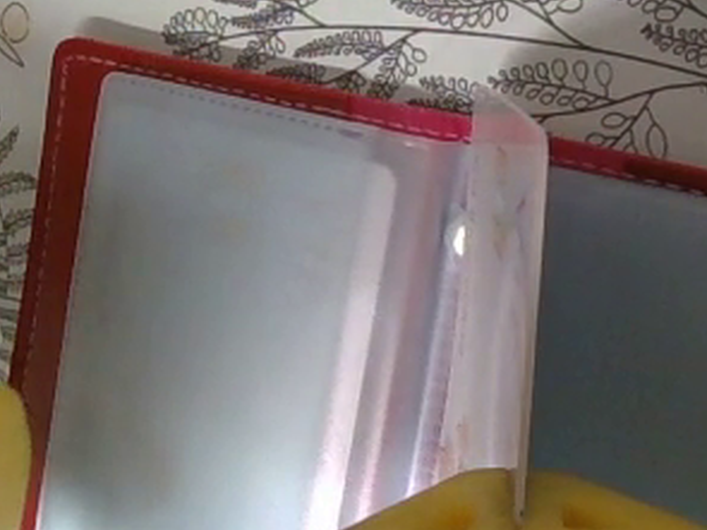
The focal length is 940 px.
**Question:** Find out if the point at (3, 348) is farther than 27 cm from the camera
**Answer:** no

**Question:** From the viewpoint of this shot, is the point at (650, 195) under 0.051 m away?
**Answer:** no

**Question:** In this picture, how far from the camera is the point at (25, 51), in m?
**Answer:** 0.177 m or so.

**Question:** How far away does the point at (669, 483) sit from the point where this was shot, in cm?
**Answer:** Approximately 11.4 cm.

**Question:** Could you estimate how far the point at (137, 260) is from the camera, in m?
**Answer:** Maybe 0.162 m.

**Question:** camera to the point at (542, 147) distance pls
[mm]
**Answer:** Estimated at 112 mm.

